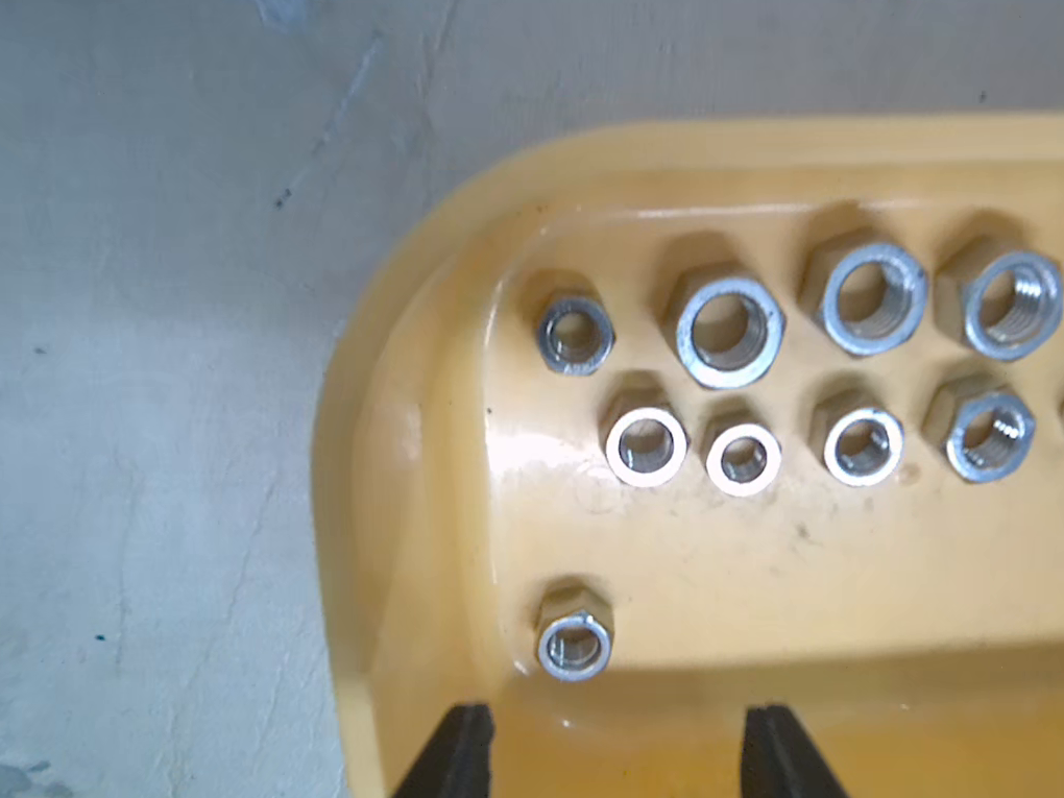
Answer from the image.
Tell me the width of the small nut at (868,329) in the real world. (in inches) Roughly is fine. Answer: 1 in
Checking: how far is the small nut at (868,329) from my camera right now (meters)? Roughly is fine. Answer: 0.16 m
